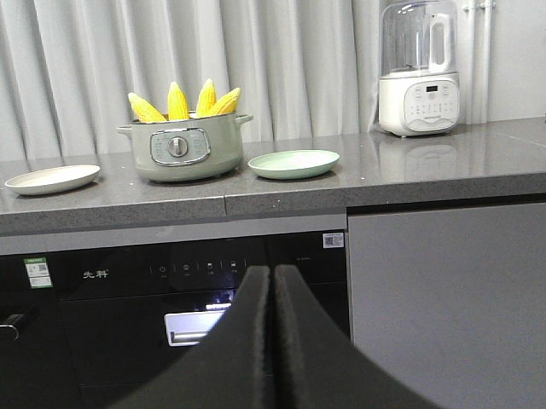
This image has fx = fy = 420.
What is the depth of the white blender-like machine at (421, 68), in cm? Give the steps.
Real size ≈ 21.5 cm
Edges: (381, 68), (455, 68)
Size in the image = 455 - 381 = 74 px
Depth = focal length * real size / size in the image = 420 * 21.5 / 74 = 122.0 cm
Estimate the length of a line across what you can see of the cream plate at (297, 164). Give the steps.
Real size ≈ 17.3 cm
Edges: (251, 168), (336, 161)
Size in the image = sqrt((336 - 251)^2 + (168 - 161)^2) = 85 px
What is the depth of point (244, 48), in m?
1.331
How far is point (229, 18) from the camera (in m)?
1.306
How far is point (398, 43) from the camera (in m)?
1.246
